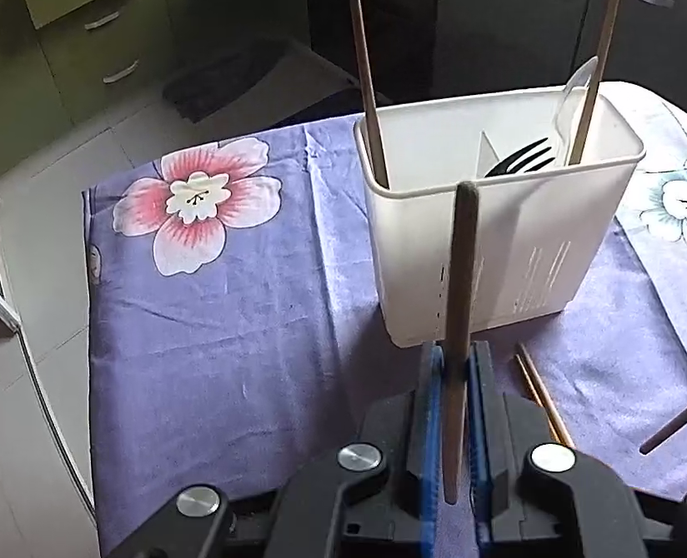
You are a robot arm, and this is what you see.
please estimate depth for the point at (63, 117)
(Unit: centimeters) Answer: 158.0 centimeters
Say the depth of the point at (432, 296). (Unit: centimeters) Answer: 29.3 centimeters
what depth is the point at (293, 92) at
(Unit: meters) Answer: 1.739 meters
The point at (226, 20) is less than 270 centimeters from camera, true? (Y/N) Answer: Y
